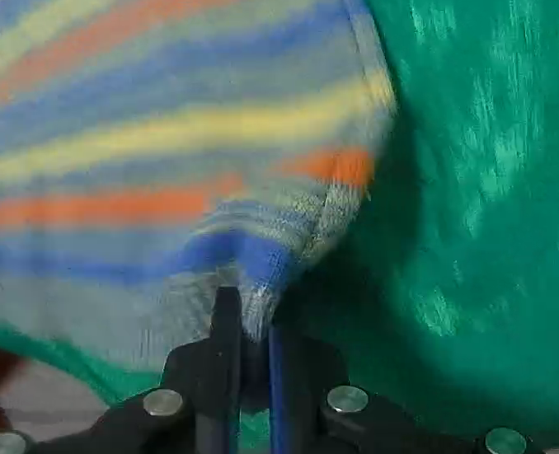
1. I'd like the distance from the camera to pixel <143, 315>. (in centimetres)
Around 17.9 centimetres.
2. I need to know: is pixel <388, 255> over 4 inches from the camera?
Yes
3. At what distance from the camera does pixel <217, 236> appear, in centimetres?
Looks like 14.1 centimetres.
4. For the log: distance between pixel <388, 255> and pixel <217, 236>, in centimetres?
Roughly 4.7 centimetres in a straight line.
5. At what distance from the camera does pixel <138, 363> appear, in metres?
Estimated at 0.180 metres.
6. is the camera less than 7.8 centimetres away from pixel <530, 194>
No
